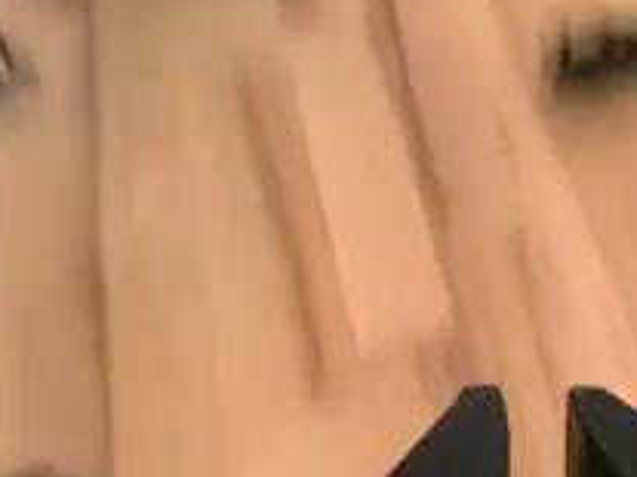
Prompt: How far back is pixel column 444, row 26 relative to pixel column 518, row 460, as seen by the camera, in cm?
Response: about 16.4 centimetres

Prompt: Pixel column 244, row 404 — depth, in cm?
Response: about 36.9 centimetres

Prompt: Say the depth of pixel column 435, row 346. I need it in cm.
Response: about 38.4 centimetres

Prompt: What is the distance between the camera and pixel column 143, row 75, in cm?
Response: about 49.2 centimetres

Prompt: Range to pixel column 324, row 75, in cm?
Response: about 49.0 centimetres

